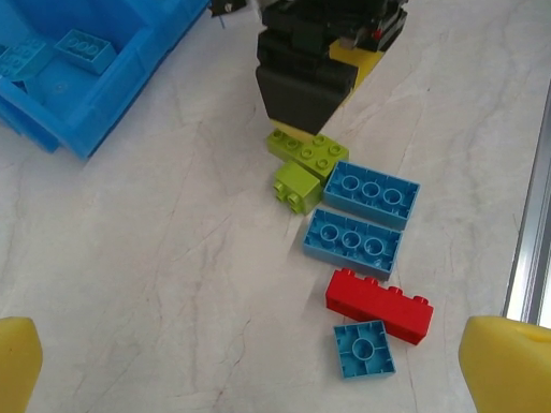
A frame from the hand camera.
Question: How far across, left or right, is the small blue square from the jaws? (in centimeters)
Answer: 7.4 cm right.

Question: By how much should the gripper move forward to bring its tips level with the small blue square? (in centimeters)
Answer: Approximately 12.3 cm.

